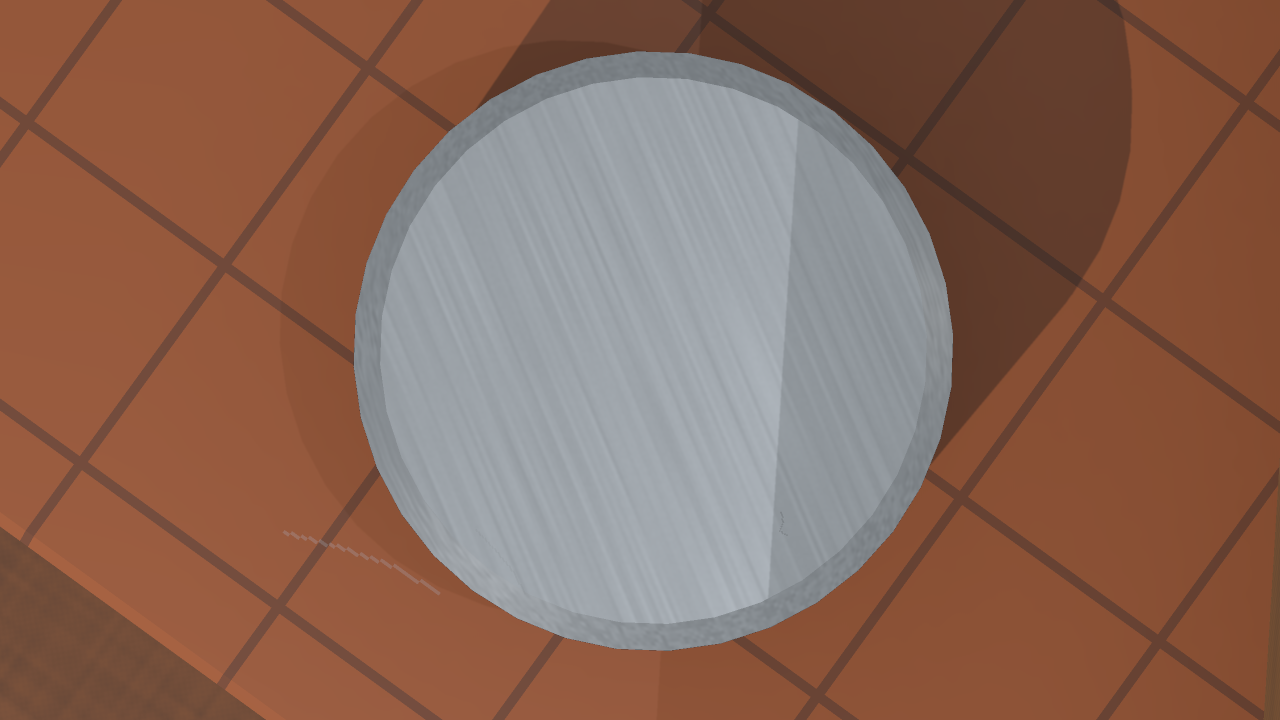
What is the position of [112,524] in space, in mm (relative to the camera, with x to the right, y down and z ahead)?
(-79, 25, 575)

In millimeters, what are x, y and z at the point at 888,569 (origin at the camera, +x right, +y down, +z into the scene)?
(37, 31, 575)

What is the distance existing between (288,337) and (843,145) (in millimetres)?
92

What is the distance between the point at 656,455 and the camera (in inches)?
21.27

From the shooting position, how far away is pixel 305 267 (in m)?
0.58

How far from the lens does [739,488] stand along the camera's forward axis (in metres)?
0.54

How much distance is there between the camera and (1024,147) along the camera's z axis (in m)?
0.58

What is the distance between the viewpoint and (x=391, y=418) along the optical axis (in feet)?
1.77

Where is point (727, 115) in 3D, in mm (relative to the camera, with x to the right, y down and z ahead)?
(12, -34, 541)

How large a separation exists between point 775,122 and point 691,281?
25mm

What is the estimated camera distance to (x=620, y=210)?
0.54 metres

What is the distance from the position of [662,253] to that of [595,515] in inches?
1.50

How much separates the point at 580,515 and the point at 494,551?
0.01 m

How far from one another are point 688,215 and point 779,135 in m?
0.02

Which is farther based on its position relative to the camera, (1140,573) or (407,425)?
(1140,573)

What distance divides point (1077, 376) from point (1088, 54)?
48 mm

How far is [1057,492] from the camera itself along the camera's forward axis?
0.57 metres

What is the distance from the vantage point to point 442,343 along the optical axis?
54.0 cm

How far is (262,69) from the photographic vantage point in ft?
1.89

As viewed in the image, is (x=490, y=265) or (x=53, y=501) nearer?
(x=490, y=265)
